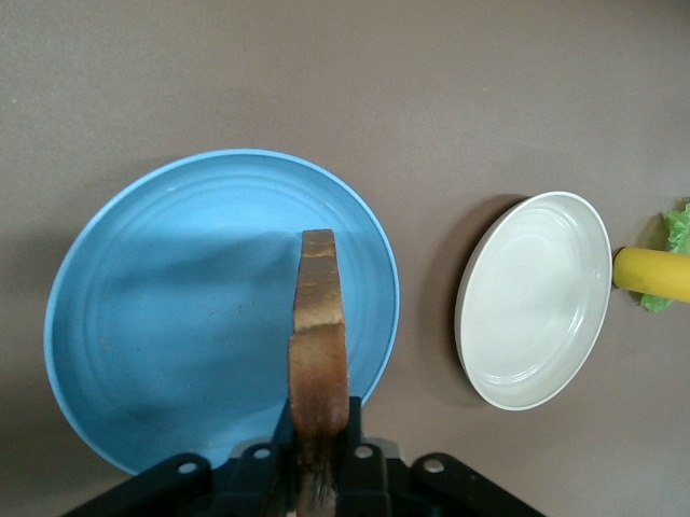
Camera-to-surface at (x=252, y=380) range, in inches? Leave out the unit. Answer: 10.4
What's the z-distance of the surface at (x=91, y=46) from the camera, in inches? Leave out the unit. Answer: 7.9
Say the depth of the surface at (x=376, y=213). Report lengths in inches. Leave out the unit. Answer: 11.7
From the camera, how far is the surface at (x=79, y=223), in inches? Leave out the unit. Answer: 8.3
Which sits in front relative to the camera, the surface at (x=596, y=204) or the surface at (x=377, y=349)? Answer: surface at (x=377, y=349)
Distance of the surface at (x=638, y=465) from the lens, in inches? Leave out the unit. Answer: 22.8
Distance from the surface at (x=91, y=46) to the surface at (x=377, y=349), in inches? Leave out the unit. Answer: 9.3
